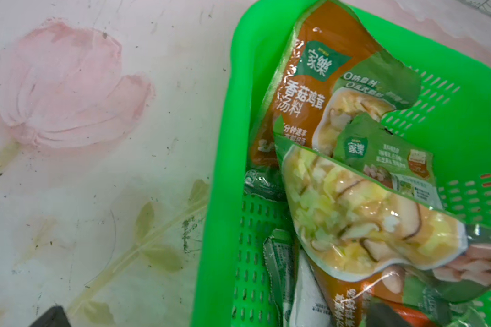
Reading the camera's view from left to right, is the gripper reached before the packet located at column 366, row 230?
yes

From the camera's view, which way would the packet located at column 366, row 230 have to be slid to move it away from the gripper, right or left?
right

